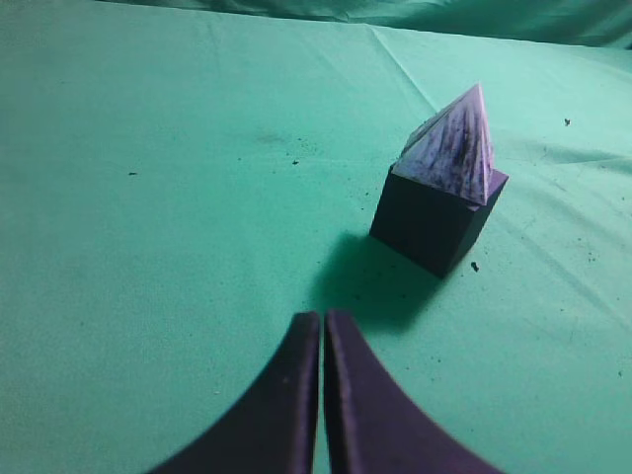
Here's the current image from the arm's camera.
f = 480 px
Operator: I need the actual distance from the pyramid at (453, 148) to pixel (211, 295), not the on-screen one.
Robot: 151 mm.
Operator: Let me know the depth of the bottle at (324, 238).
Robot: Not found.
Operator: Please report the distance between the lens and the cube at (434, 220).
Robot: 276 mm.
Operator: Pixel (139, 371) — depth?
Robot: 219 mm.
